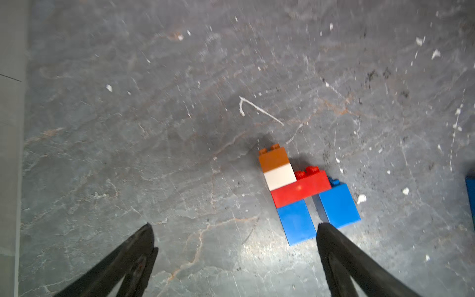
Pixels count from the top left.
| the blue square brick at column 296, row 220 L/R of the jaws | right |
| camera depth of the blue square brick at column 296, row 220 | 0.178 m |
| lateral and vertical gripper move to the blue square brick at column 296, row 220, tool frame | 0.062 m to the right / 0.061 m down |
